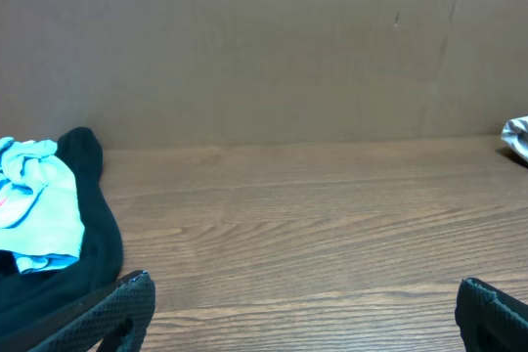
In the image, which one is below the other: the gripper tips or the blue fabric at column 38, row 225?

The gripper tips.

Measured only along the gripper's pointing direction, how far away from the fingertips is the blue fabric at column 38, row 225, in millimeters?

Approximately 200 mm.

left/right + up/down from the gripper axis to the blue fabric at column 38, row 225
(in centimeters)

Left: 28.1 cm, then down: 11.7 cm.

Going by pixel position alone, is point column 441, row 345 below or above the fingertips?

Below.

